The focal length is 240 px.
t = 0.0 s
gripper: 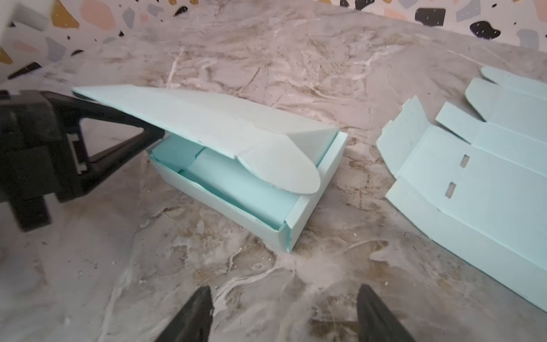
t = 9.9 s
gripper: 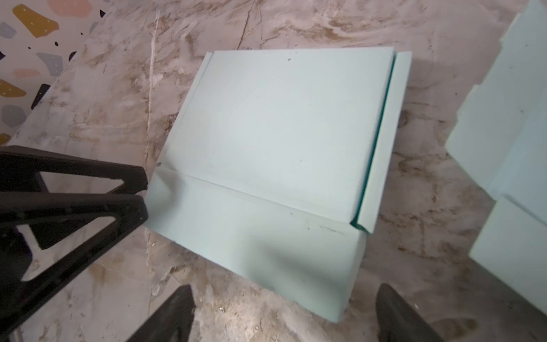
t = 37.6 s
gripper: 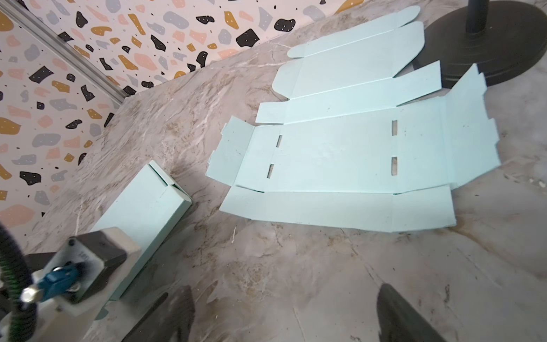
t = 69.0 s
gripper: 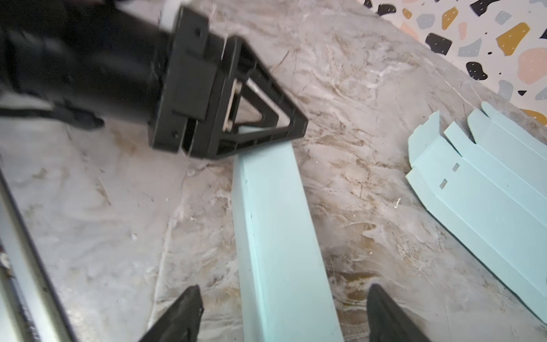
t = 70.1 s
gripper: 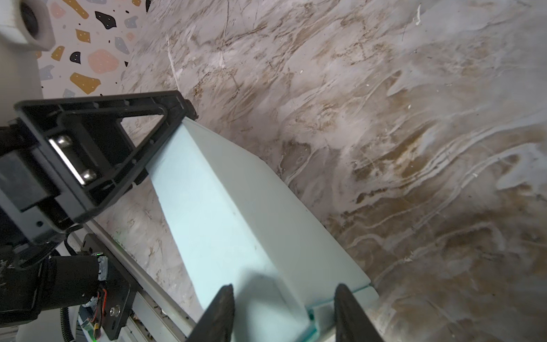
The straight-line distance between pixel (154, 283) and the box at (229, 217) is 26.1 cm.
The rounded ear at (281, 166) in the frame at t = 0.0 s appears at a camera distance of 12.0 cm.
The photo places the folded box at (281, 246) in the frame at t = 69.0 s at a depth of 13.7 cm.
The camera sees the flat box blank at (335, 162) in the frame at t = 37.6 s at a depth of 25.9 cm.
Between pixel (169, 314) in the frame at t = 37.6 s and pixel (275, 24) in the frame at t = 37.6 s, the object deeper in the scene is pixel (275, 24) in the frame at t = 37.6 s.
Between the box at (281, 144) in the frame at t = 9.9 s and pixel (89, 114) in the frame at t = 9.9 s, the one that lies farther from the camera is pixel (89, 114) in the frame at t = 9.9 s.
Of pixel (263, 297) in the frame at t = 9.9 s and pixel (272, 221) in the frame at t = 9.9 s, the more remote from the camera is pixel (263, 297) in the frame at t = 9.9 s.
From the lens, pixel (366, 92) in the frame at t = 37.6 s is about 28.2 cm away.
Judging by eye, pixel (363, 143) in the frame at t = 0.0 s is 26.8 cm from the camera.
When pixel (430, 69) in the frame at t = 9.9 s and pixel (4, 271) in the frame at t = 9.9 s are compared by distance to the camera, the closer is pixel (4, 271) in the frame at t = 9.9 s.
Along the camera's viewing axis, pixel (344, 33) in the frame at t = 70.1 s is 22.5 cm out.
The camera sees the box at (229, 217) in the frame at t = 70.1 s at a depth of 11.3 cm.
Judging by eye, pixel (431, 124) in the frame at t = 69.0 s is 32.8 cm from the camera.
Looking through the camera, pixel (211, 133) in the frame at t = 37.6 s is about 42.1 cm away.
